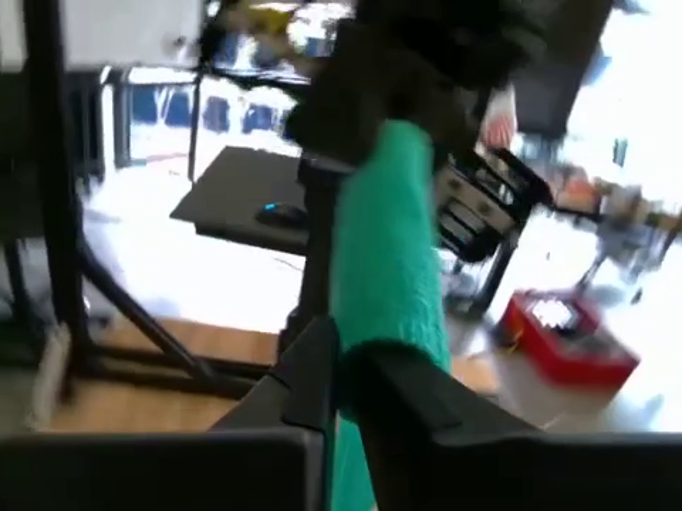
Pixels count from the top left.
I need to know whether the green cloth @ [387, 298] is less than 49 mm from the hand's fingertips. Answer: Yes.
